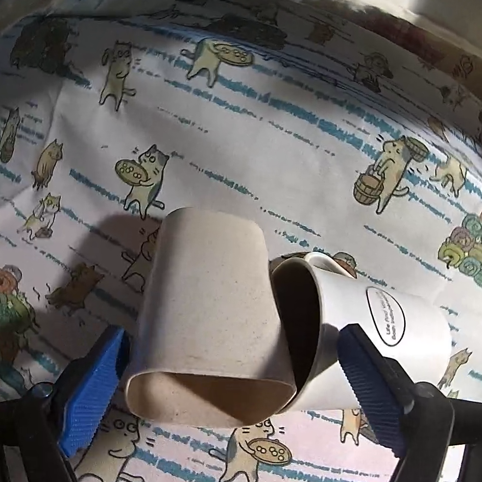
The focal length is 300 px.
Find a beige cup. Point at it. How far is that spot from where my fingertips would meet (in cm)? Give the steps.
Where the fingertips would meet: pixel (236, 329), depth ~ 12.9 cm
Beige cup: pixel (210, 361), depth ~ 10.0 cm
Ahead = object depth - fingertip depth = 10.0 - 12.9 = -2.9 cm
Right of the fingertips ~ -0.9 cm
Down from the fingertips ~ 0.4 cm
Straight-line distance = sqrt(ahead**2 + right**2 + down**2) = sqrt((-2.9)**2 + (-0.9)**2 + 0.4**2) = 3.1 cm
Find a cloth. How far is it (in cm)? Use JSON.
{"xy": [259, 115], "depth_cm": 17.3}
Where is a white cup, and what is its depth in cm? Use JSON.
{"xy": [384, 317], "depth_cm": 13.3}
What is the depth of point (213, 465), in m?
0.12
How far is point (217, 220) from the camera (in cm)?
16.1
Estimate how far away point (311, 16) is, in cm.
24.2
